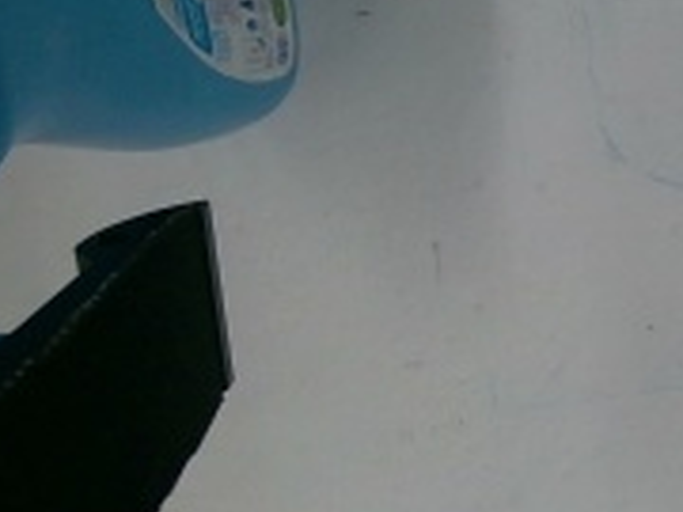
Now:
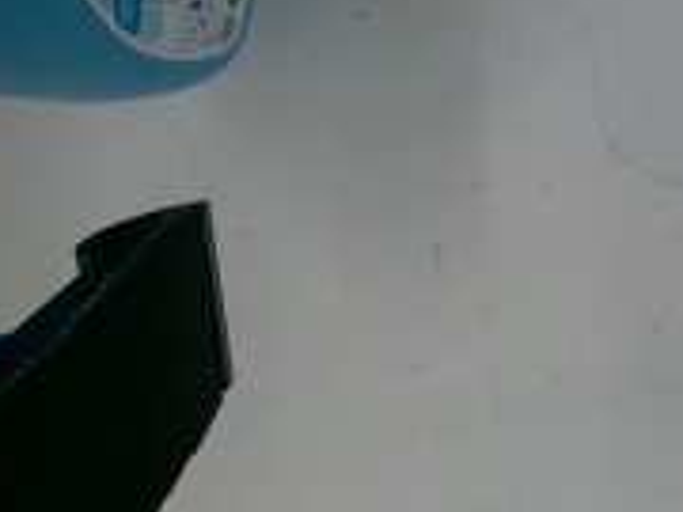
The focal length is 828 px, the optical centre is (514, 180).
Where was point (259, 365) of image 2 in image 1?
[259, 365]
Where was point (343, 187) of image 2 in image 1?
[343, 186]
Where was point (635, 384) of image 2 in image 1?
[632, 383]
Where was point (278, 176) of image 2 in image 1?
[279, 174]
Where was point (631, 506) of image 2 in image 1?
[627, 504]
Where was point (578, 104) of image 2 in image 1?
[577, 104]
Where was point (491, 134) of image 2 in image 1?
[490, 134]
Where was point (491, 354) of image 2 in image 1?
[489, 352]
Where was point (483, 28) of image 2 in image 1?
[483, 28]
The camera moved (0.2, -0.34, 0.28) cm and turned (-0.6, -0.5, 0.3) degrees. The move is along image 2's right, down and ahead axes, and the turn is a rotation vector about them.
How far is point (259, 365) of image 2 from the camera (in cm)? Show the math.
In image 1: (259, 365)
Lens distortion: small
Without the rotation = (259, 365) rotated by (0.6, 0.5, -0.3) degrees = (268, 357)
Parallax in x = 268 - 259 = 9 px, too small to triangulate
Depth ≈ 30.1 cm
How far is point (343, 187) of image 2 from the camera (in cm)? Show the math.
In image 1: (343, 186)
Lens distortion: small
Without the rotation = (343, 186) rotated by (0.6, 0.5, -0.3) degrees = (351, 178)
Parallax in y = 178 - 187 = -9 px, too small to triangulate
Depth ≈ 29.1 cm
